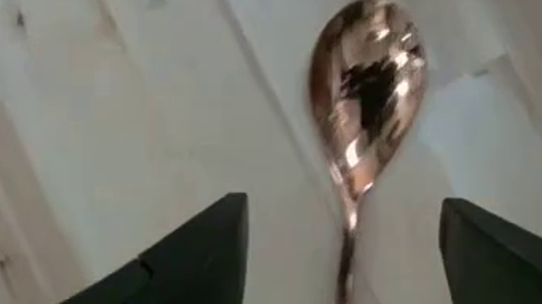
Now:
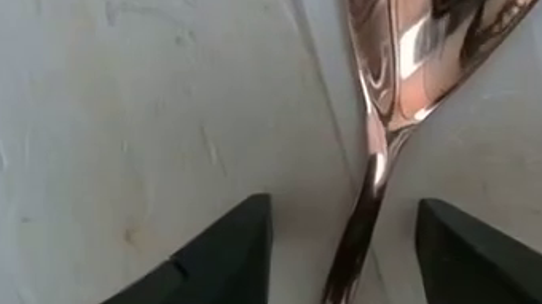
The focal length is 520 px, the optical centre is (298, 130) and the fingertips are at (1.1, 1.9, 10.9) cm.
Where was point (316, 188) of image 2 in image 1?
[317, 235]
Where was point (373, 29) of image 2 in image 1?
[337, 147]
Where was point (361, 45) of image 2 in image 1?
[331, 152]
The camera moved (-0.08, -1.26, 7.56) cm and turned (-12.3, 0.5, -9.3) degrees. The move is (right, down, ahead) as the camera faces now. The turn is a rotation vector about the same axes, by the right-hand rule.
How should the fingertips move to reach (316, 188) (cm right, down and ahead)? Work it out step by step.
Same point in image 1: (317, 235)
Lens distortion: small
With the camera's turn undone = (317, 235) rotated by (12.3, -0.5, 9.3) degrees = (304, 124)
Shift in y = 124 - 188 = -64 px
Pixels from centre = 124 - 130 = -6 px
Depth = (focal length * move down - pixels from centre * move ahead) / shift = (520 * (-1.26) - (-6) * 7.56) / (-64) = (-655.2 - (-45.36)) / (-64) = -609.84 / (-64) = 9.5 cm
Right of the camera = (x - centre x) * depth / focal length = (316 - 298) * 9.5 / 520 = 0.3 cm
Down from the camera = (y - centre y) * depth / focal length = (188 - 130) * 9.5 / 520 = 1.1 cm
Offset = (right, down, depth) - fingertips = (0.3, 1.1, 9.5) - (1.1, 1.9, 10.9) = (-0.8, -0.8, -1.4) cm
Would the fingertips close on that exact spot? maybe
